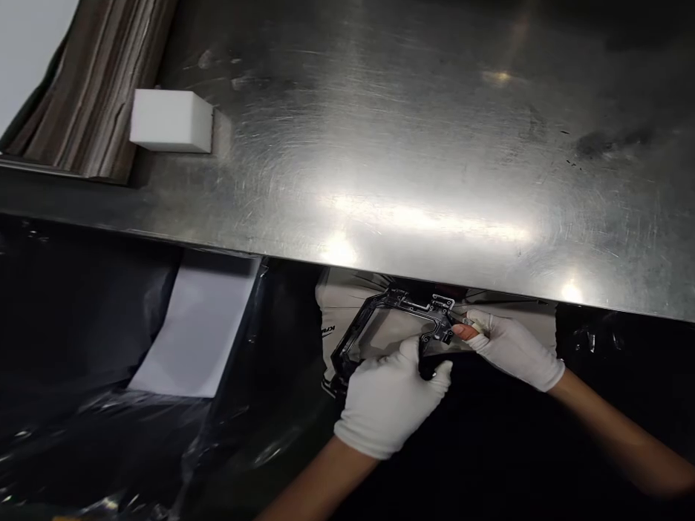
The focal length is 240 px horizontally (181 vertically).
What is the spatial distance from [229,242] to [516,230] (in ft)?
0.912

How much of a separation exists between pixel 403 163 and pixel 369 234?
0.100 m

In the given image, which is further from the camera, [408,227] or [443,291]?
[443,291]

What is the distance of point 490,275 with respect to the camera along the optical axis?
210 mm

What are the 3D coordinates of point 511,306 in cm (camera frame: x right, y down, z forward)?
(27.1, 10.6, 35.1)

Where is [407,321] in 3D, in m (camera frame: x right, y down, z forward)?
(0.097, 0.137, 0.403)

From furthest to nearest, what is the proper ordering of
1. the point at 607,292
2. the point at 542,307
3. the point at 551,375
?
the point at 542,307 > the point at 551,375 > the point at 607,292

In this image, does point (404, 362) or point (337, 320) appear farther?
point (337, 320)

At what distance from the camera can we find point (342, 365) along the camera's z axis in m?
0.348

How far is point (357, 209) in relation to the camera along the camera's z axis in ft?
0.811

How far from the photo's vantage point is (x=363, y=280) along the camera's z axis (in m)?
0.453

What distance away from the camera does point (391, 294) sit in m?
0.354

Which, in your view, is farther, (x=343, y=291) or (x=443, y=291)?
(x=343, y=291)

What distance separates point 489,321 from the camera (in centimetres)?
26.2

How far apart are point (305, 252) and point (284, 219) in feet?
0.151

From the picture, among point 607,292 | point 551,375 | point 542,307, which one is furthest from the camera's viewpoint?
point 542,307

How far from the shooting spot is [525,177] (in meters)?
0.198

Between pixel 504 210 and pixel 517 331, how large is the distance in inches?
7.36

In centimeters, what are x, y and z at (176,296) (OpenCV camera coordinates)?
(-39.1, 11.7, 78.5)

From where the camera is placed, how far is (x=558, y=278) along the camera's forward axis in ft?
0.622

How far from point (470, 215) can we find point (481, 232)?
26 millimetres

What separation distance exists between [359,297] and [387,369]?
184mm

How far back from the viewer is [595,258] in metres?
0.179
